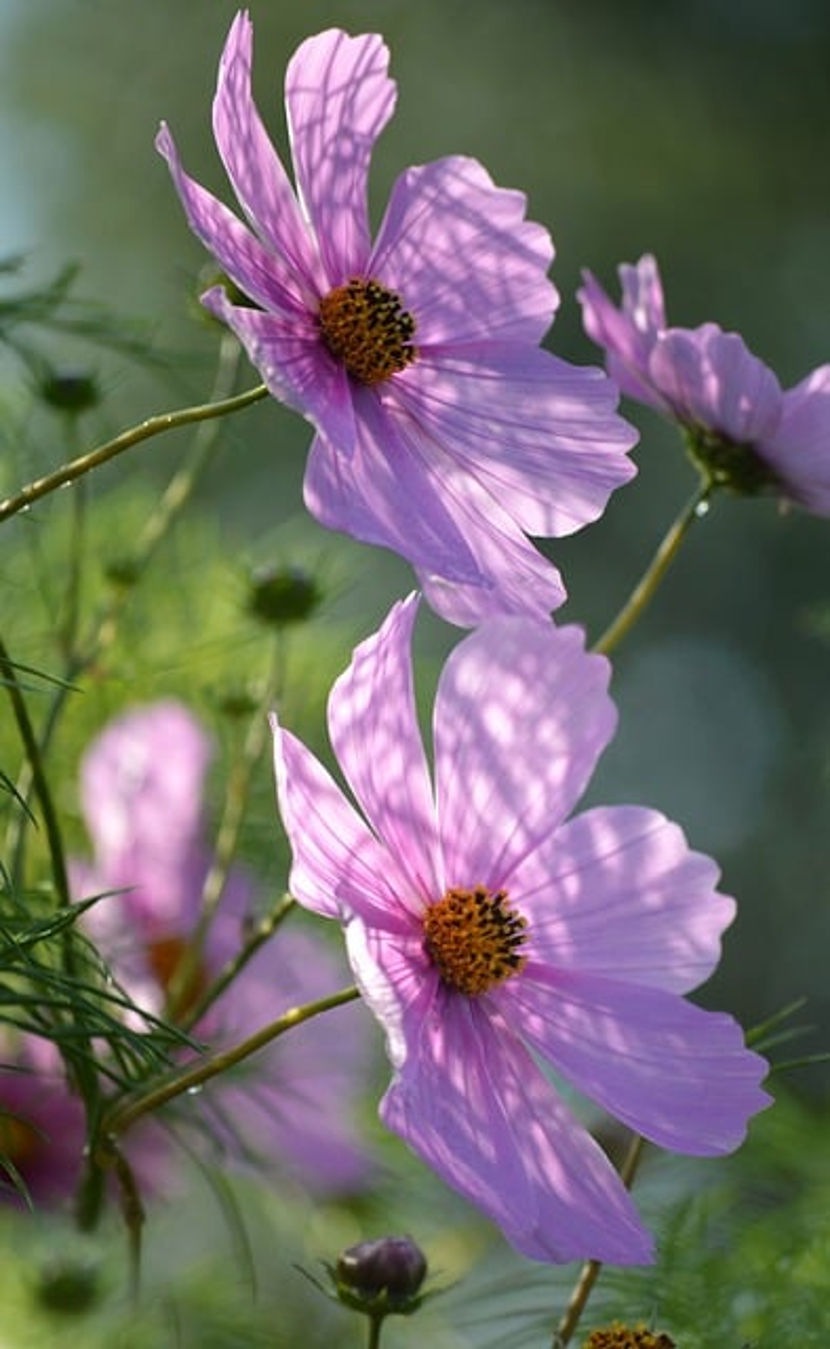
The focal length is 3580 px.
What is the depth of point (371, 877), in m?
0.418
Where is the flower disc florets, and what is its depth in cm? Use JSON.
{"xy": [475, 939], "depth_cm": 42.0}
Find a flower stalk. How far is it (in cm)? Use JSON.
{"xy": [209, 1067], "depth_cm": 38.7}
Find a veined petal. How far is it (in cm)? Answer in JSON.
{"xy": [388, 749], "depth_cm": 42.0}
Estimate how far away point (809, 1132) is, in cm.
57.0
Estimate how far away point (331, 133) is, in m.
0.442
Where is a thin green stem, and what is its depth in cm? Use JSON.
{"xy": [226, 839], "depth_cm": 50.8}
